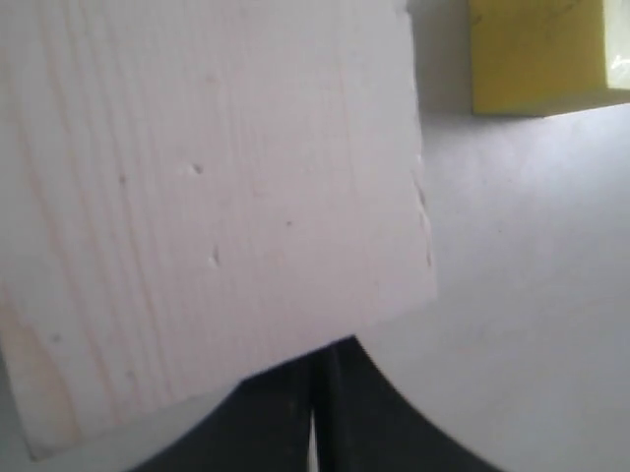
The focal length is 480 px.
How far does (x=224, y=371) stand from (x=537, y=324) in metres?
0.228

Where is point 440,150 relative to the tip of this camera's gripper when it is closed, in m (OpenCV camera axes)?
(0.056, -0.060, 0.100)

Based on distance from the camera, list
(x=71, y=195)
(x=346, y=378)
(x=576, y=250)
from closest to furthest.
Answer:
(x=71, y=195), (x=346, y=378), (x=576, y=250)

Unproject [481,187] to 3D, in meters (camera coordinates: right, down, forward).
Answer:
(0.081, -0.013, 0.234)

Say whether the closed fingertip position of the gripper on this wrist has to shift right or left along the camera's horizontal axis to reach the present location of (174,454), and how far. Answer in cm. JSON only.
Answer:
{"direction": "left", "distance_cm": 1.9}

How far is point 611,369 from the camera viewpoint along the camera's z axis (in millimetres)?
295

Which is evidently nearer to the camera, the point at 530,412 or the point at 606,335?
the point at 530,412

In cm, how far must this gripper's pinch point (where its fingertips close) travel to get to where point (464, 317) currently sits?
13.0

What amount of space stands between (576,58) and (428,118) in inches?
2.34

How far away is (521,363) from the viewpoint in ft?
0.821

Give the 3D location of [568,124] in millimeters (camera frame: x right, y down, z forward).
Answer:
(141, -49, 270)

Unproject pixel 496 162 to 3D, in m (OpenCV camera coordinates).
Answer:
(0.090, -0.025, 0.239)

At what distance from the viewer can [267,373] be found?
0.276ft

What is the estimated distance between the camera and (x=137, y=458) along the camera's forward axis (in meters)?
0.152

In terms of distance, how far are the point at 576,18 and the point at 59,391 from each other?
0.203 meters

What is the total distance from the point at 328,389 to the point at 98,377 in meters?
0.036

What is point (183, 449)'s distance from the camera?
2.44 inches

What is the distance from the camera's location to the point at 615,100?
0.204m

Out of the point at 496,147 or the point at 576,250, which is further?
the point at 576,250

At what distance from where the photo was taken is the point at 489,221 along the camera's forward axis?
0.778ft

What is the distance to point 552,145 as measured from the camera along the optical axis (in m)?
0.263

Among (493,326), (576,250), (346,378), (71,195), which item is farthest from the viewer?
(576,250)

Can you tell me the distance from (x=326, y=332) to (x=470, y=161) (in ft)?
0.554

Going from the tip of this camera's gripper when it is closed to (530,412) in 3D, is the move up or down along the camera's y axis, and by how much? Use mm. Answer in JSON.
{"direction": "down", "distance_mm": 71}

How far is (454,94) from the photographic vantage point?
22.4 centimetres

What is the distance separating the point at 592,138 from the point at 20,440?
30.2 cm

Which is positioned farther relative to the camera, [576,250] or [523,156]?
[576,250]
